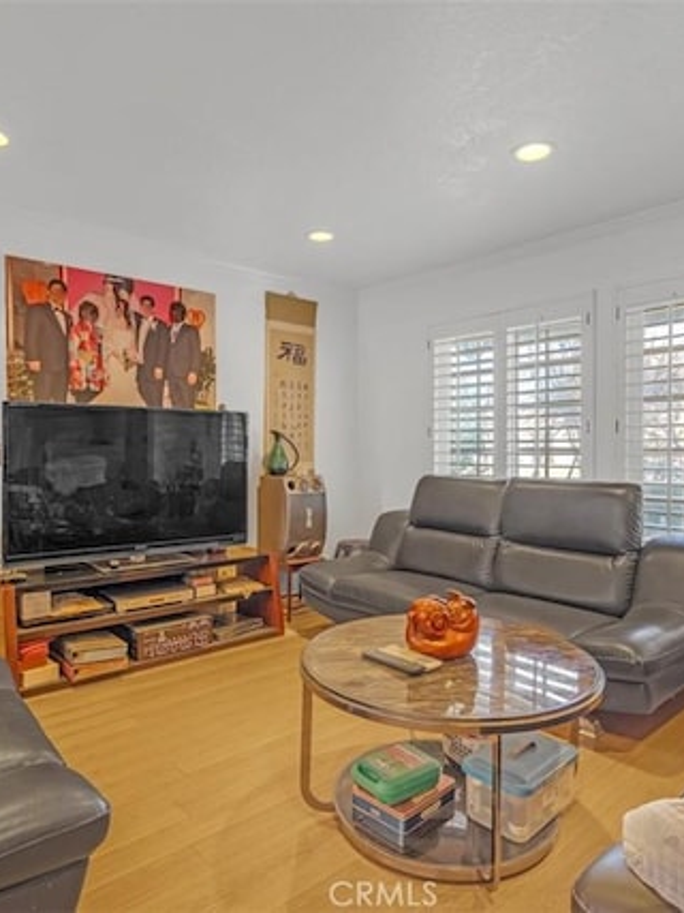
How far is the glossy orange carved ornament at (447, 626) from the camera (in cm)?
201.8
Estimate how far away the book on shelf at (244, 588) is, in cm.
378.5
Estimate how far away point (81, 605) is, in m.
3.230
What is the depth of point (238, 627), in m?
3.754
